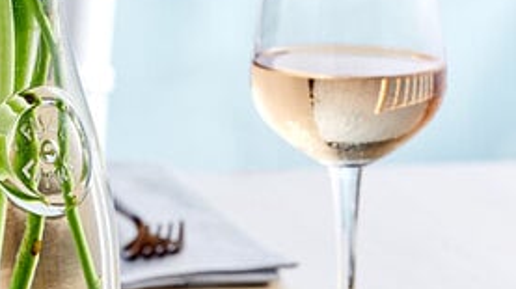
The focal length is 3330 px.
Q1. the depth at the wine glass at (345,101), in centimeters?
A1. 133.5 centimeters

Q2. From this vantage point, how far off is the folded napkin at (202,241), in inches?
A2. 61.3 inches

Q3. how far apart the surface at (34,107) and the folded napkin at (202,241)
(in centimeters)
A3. 39.2 centimeters

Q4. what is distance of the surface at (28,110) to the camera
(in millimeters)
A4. 1180 millimeters

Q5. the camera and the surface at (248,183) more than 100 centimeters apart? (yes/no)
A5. yes

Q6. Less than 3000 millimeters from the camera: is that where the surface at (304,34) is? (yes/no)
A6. yes

